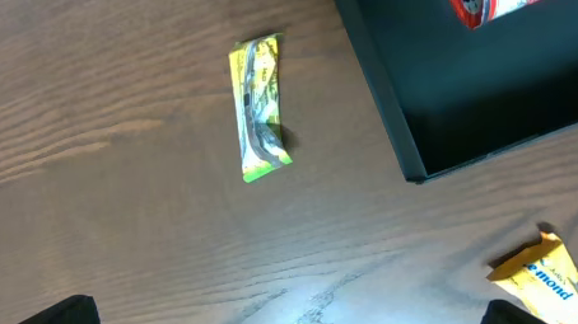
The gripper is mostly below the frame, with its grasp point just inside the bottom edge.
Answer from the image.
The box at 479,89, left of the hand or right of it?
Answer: right
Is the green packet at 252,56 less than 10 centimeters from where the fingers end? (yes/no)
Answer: no
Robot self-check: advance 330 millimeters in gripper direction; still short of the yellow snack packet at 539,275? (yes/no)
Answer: no
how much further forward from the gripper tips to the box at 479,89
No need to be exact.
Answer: 27 centimeters
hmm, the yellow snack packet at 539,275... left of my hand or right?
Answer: right
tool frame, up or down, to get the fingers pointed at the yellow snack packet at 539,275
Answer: down
